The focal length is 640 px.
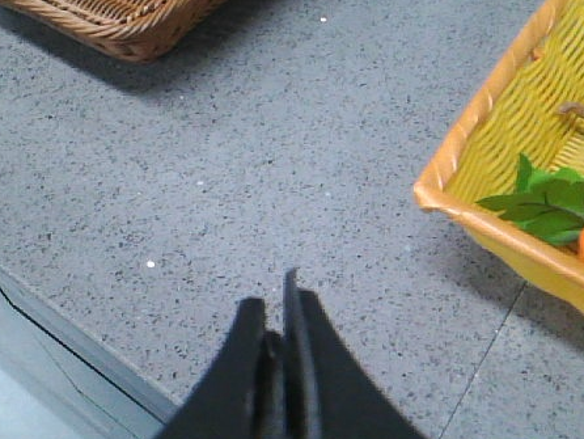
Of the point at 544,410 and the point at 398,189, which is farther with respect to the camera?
the point at 398,189

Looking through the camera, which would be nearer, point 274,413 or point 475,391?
point 274,413

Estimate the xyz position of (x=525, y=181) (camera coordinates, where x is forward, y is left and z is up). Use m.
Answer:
(0.354, -0.126, 0.021)

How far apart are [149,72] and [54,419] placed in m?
0.875

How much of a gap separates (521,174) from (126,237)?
0.227 meters

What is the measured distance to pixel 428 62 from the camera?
1.508 feet

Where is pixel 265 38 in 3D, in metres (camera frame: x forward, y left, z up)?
(0.480, 0.020, 0.137)

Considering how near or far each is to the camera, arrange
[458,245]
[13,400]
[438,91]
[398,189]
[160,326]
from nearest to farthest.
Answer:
1. [160,326]
2. [458,245]
3. [398,189]
4. [438,91]
5. [13,400]

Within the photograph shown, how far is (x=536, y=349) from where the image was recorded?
336 mm

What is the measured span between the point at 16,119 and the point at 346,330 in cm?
27.2

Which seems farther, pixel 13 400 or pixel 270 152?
pixel 13 400

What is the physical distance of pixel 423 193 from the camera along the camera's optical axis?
29.5cm

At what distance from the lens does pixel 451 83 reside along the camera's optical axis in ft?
1.465

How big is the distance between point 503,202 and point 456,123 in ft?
0.148

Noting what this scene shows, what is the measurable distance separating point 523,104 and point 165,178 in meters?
0.217

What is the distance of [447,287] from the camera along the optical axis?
14.04 inches

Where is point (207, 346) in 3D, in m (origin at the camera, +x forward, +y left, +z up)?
(0.341, 0.044, -0.066)

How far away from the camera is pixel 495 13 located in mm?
488

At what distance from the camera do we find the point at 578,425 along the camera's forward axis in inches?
12.38

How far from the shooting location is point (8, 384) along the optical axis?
118.4cm

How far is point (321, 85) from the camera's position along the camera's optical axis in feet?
1.475

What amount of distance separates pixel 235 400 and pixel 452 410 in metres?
0.262

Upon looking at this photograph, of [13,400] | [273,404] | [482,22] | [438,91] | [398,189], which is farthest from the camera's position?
[13,400]
